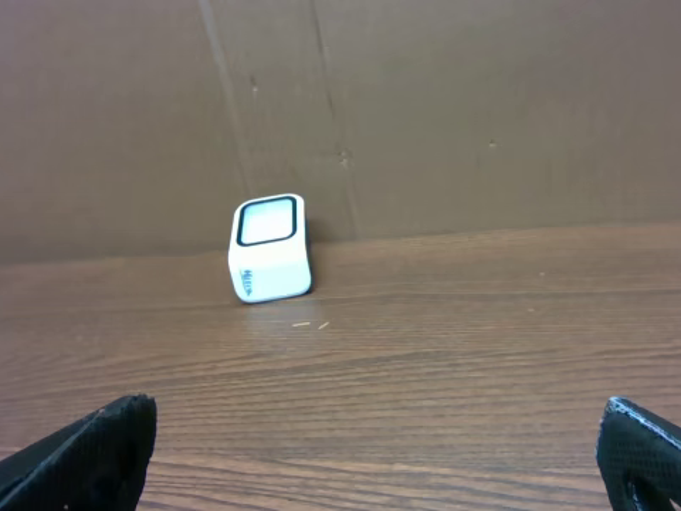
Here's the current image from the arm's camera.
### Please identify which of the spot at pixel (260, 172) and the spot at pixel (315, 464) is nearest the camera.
The spot at pixel (315, 464)

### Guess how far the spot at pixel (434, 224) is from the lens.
24.7 in

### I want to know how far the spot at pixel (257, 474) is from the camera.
12.7 in

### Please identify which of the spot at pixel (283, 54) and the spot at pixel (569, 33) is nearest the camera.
The spot at pixel (569, 33)

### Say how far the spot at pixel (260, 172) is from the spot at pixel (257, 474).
17.0 in

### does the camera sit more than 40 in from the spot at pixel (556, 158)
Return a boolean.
False

